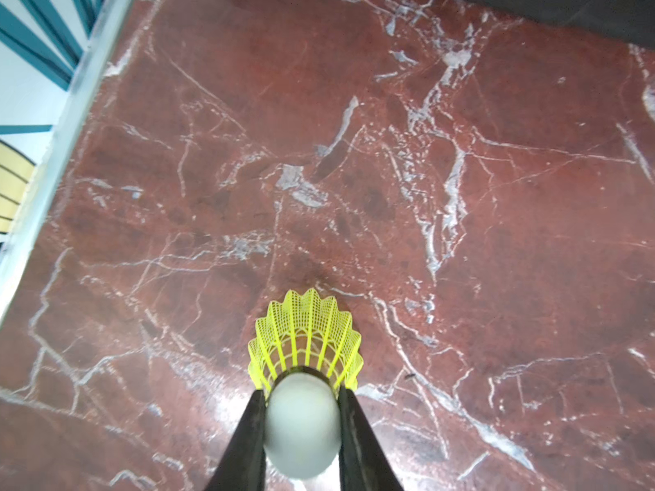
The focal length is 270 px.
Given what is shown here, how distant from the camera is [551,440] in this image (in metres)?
0.156

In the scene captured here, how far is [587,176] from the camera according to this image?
0.159 metres

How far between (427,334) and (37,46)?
31.9 centimetres

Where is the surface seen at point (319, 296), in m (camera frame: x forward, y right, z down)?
(0.156, -0.005, 0.027)

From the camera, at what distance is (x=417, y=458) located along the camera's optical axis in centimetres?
15.5

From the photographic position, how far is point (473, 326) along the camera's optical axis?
157 millimetres

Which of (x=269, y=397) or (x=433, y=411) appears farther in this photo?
(x=433, y=411)

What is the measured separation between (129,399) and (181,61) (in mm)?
195

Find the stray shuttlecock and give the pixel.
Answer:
(304, 336)

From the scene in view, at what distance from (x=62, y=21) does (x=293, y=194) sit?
0.729 ft

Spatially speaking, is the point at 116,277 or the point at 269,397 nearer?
the point at 269,397

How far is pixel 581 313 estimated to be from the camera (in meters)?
0.158

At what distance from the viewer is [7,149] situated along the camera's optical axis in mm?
183

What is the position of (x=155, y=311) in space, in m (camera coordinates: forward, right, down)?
(0.156, -0.104, 0.037)

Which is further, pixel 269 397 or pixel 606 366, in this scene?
pixel 606 366

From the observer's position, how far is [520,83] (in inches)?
6.31

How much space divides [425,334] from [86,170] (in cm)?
22.3

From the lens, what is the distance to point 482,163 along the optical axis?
159 millimetres
